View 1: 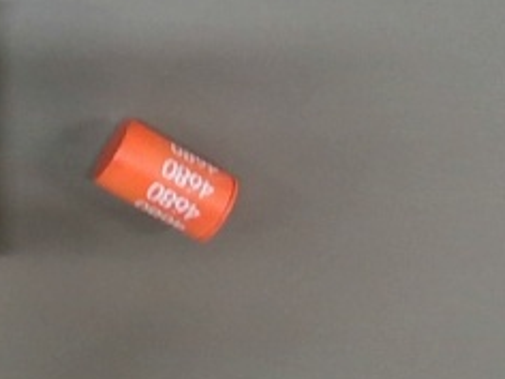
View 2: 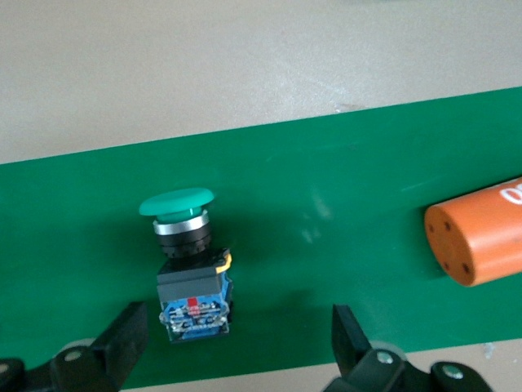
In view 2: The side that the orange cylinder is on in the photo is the right.
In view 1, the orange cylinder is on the left.
